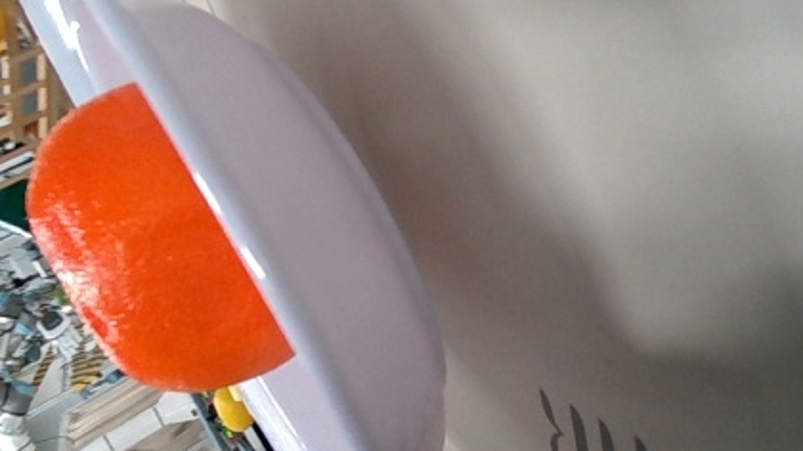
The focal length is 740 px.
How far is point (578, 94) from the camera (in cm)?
11.4
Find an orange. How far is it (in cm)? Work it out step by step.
Position in the image: (134, 243)
Edge pixels: (63, 121), (217, 386)
Size in the image = √((217 - 63)² + (386 - 121)²) = 306 px
True size ≈ 6.6 cm
Distance = focal length × true size / size in the image = 740 × 6.6 / 306 = 16.0 cm
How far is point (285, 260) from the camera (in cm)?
10.5
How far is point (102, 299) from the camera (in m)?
0.15
